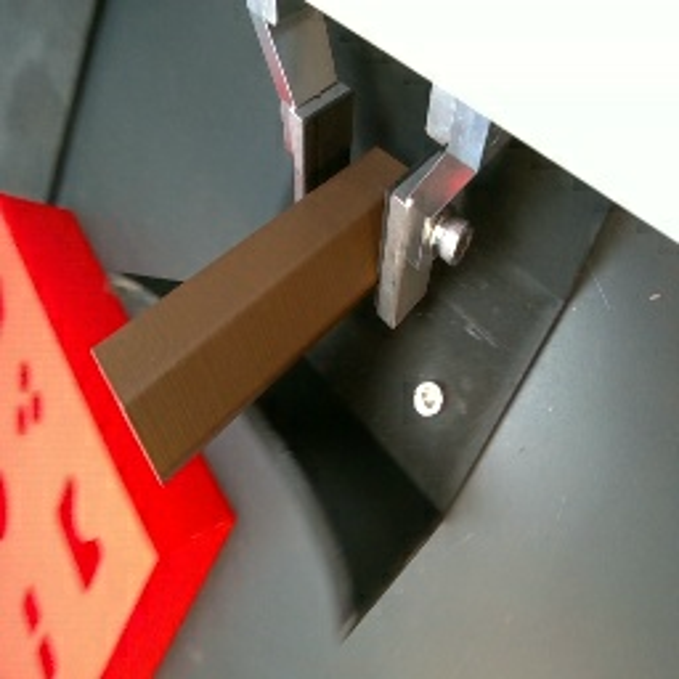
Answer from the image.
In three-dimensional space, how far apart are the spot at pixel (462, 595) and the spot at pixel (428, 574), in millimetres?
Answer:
It comes to 14 mm.
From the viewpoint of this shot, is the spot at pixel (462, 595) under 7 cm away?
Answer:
no
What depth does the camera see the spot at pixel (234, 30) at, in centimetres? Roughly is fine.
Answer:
Estimated at 22 cm.
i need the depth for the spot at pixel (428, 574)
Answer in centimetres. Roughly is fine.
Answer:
16 cm.
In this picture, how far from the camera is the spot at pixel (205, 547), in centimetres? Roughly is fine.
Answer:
21 cm or so.
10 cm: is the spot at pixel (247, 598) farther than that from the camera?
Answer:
yes
